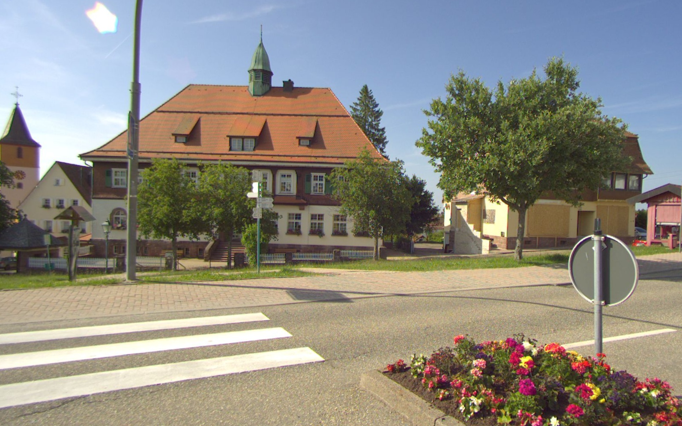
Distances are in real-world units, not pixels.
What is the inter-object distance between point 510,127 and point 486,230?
2678cm

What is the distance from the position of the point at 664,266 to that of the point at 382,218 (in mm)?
19267

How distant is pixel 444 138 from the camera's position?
553 inches

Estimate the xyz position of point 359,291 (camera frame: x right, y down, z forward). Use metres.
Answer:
(0.38, 1.54, 8.54)

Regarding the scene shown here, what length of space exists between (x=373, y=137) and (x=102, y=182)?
39609 millimetres

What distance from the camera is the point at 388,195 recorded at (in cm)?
3124

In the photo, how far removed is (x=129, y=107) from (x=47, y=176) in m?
63.0

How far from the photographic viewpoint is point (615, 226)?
3925 cm

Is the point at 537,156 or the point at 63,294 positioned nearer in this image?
the point at 63,294

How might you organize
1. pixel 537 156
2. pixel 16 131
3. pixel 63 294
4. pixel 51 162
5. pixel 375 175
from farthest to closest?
pixel 16 131 → pixel 51 162 → pixel 375 175 → pixel 537 156 → pixel 63 294

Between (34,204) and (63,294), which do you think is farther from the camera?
(34,204)

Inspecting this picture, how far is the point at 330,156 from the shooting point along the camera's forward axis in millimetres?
38882

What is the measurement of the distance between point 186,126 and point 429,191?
38.5 m

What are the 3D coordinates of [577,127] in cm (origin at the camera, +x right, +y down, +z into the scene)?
(681, -237, 1192)

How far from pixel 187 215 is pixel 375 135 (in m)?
42.3

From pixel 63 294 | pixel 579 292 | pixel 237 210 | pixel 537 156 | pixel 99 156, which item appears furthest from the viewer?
pixel 99 156

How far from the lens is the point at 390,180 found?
1204 inches

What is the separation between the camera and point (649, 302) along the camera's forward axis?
7825 millimetres

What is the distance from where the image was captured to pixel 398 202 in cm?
3183

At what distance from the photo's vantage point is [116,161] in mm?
39915

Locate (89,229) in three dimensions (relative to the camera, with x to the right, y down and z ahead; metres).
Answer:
(-23.25, 1.46, 40.11)

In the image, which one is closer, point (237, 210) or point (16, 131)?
point (237, 210)

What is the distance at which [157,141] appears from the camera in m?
41.1
